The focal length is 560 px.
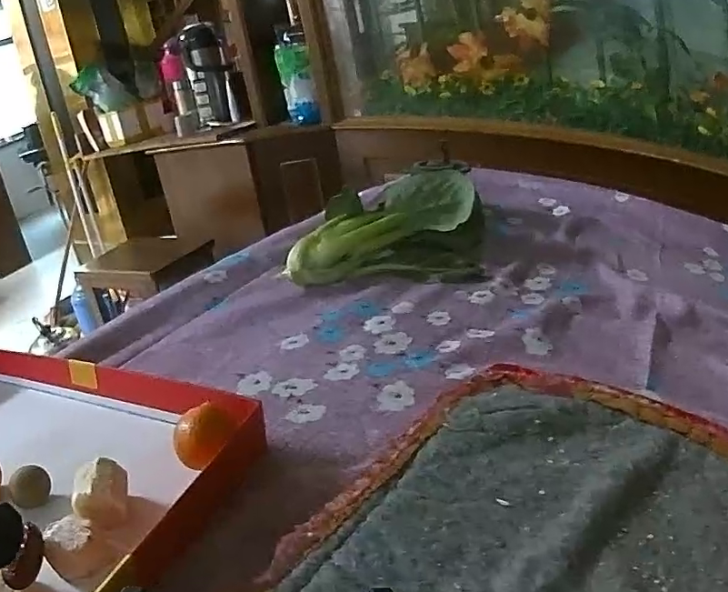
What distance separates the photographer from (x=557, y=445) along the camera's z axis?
0.27 meters

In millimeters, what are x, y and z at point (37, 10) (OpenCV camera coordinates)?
(-1177, -1275, 1796)

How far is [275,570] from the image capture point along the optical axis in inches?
8.06

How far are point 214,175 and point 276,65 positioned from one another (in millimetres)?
392

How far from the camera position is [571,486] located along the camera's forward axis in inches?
9.46

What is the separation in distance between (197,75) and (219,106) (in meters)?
0.15

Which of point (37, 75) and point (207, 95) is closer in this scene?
point (207, 95)

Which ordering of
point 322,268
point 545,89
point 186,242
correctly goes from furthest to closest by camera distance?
point 186,242 → point 545,89 → point 322,268

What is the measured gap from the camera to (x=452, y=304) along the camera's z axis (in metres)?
0.43

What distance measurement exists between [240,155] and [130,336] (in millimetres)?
1250

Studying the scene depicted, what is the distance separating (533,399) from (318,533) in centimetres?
14.0

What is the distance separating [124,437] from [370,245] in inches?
10.73

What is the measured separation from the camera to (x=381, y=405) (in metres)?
0.32

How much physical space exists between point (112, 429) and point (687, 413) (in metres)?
0.33

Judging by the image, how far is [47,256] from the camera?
11.323ft

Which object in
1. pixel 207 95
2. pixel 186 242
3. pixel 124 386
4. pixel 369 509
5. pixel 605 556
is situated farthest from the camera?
pixel 207 95

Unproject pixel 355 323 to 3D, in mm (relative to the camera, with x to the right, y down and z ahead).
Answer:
(-6, 20, 411)

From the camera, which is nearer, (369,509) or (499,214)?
(369,509)

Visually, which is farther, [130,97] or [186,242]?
[130,97]

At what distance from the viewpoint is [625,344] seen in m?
0.36

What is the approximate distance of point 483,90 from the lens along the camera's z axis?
1.38 m

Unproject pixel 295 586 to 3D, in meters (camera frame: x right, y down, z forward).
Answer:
(-0.025, 0.113, 0.198)

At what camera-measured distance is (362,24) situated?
1475mm
